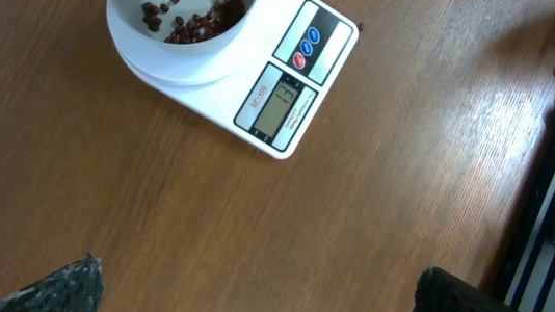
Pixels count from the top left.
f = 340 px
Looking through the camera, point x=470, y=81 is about 35 centimeters away.
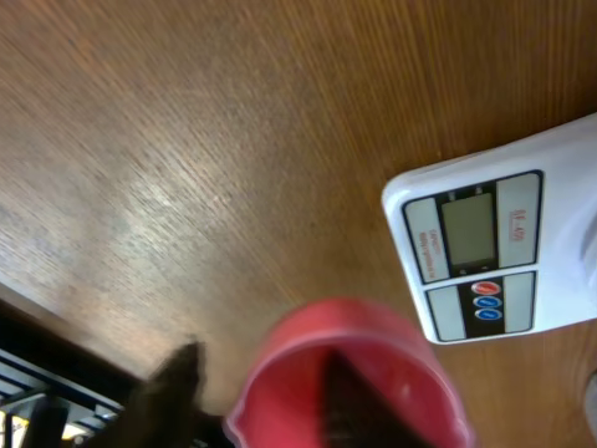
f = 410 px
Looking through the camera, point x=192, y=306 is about 24 centimeters away.
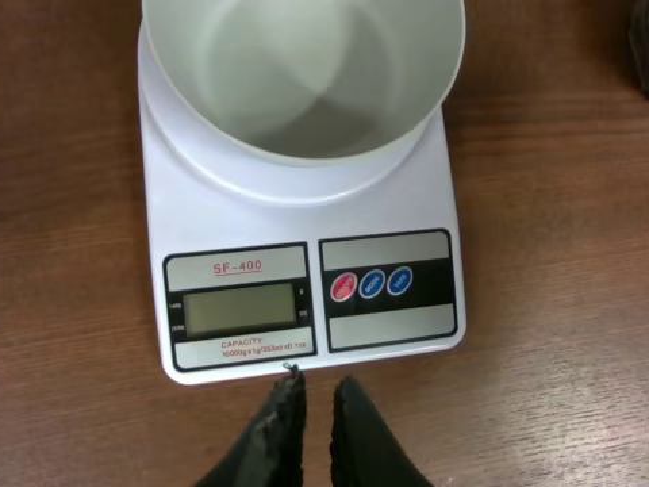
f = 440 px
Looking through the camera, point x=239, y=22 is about 20 centimeters away.
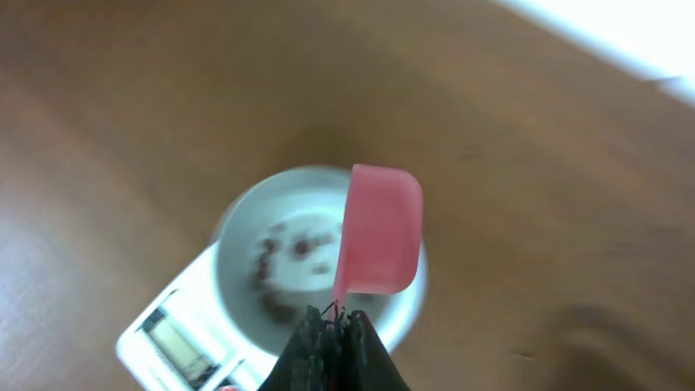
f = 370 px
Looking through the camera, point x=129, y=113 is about 36 centimeters away.
